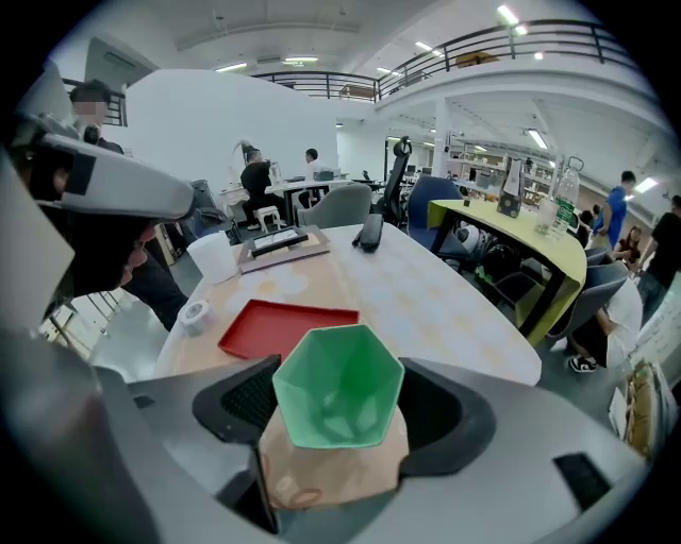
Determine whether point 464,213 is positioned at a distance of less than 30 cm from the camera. no
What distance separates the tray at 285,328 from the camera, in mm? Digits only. 228
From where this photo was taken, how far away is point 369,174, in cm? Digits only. 467.0
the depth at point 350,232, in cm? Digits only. 51.8
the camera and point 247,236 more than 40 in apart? yes
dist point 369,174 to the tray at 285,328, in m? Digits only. 5.703
